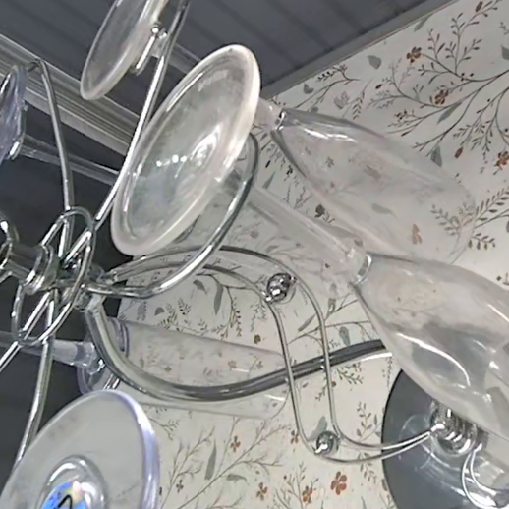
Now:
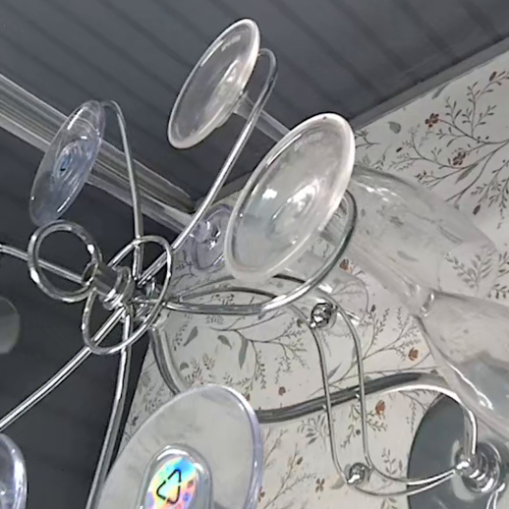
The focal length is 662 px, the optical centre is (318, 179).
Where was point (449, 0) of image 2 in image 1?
out of view
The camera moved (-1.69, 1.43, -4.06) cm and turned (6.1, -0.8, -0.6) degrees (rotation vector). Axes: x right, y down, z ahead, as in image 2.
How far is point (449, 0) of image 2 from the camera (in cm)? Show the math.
In image 1: out of view, so can't triangulate
Depth ≈ 71.8 cm
